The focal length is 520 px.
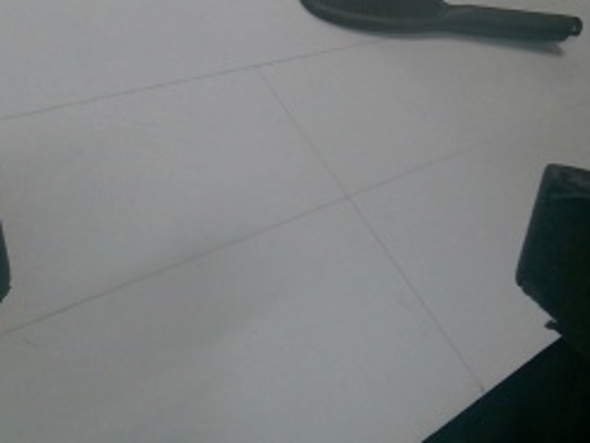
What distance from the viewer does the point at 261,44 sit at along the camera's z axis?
12.03 inches

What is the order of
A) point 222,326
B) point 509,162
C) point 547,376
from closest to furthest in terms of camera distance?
1. point 222,326
2. point 547,376
3. point 509,162

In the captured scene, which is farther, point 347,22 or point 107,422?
point 347,22

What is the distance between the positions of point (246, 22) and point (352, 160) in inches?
4.23

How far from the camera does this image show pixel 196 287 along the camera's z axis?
210 mm

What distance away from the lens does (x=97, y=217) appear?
0.685ft

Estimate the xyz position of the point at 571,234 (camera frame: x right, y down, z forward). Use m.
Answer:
(0.040, 0.002, 0.081)

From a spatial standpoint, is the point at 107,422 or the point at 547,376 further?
the point at 547,376

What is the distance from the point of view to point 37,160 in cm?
21.2

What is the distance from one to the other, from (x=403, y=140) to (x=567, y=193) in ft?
0.75

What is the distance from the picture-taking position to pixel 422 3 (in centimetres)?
37.6

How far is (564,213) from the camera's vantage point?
0.269 ft

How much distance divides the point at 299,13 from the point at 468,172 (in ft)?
0.47

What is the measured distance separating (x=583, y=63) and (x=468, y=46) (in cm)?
10.8

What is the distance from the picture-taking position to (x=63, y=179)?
212 mm

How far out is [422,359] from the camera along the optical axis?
0.768 ft

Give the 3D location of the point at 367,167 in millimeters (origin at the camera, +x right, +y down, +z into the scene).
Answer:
(37, -29, 284)
